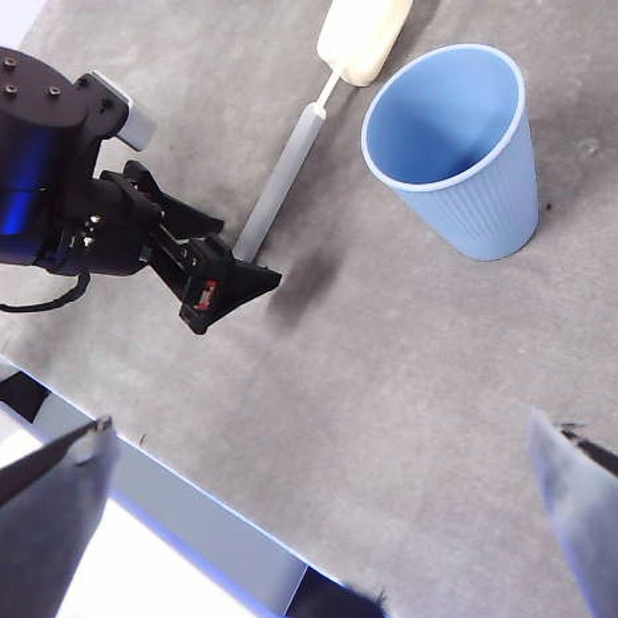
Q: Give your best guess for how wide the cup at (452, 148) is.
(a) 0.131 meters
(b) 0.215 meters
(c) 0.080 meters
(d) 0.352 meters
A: (c) 0.080 meters
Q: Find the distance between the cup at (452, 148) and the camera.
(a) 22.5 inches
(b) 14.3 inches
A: (b) 14.3 inches
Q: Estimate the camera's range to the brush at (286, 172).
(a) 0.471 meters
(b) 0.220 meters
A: (a) 0.471 meters
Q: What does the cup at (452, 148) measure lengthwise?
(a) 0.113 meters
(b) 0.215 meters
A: (a) 0.113 meters
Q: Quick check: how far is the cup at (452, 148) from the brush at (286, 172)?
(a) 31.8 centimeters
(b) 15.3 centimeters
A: (b) 15.3 centimeters
